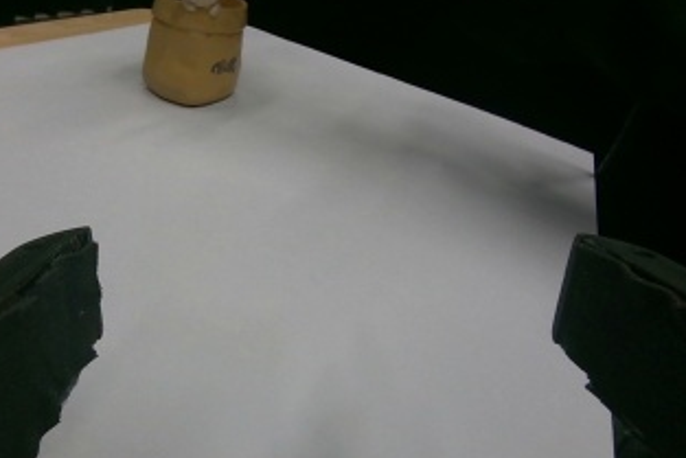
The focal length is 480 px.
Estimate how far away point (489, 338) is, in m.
0.247
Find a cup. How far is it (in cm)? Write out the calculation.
Position in the image: (193, 47)
Edges: (185, 106), (199, 10)
Size in pixels = √((199 − 185)² + (106 − 10)²) = 97 px
True size ≈ 7.3 cm
Depth = focal length × true size ÷ size in pixels = 480 × 7.3 ÷ 97 = 36.1 cm
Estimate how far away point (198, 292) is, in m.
0.231
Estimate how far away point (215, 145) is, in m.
0.351
